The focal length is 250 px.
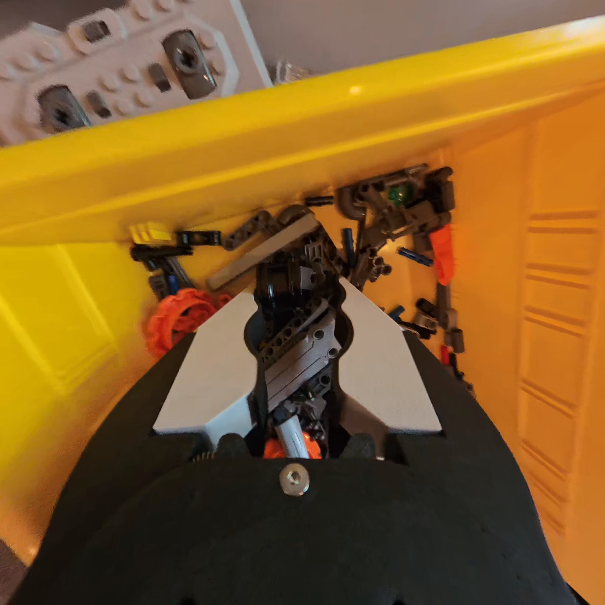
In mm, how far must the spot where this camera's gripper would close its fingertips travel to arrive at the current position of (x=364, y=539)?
123

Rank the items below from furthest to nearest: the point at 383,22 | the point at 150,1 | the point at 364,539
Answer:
1. the point at 383,22
2. the point at 150,1
3. the point at 364,539

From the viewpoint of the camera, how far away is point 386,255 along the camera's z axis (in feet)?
0.535

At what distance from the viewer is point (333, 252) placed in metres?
0.144

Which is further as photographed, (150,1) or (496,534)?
(150,1)

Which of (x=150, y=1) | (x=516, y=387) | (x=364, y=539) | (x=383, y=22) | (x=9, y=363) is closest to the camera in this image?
(x=364, y=539)

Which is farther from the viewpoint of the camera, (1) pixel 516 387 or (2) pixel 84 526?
(1) pixel 516 387

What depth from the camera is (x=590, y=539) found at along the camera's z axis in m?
0.141

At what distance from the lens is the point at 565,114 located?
0.094 metres

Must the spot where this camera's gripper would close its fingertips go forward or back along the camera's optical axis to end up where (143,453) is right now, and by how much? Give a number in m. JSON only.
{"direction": "back", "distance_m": 0.095}

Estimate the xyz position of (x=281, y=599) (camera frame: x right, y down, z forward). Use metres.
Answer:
(-0.003, 0.044, 0.037)

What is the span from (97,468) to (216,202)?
0.085 meters

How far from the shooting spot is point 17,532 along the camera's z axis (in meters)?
0.063

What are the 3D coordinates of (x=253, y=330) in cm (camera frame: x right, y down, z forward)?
(-2.0, 1.1, 10.1)

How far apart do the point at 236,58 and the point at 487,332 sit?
192 mm

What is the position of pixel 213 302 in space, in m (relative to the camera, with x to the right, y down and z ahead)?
(-0.052, 0.000, 0.148)

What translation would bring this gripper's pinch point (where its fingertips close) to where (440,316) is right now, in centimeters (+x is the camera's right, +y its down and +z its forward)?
(9.7, 2.4, 2.4)

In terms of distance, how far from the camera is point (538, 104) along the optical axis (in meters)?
0.082

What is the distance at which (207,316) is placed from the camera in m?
0.141

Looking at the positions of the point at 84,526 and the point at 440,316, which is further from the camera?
the point at 440,316

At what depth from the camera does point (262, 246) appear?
0.137 metres

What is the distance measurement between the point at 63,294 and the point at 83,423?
1.78 inches

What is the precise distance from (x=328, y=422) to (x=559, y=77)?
17.4 cm

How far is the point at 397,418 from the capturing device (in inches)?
2.55

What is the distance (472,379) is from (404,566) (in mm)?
181

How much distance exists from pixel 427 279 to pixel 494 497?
142mm

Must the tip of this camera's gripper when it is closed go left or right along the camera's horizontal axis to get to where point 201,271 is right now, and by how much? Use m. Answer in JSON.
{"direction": "left", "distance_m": 0.058}
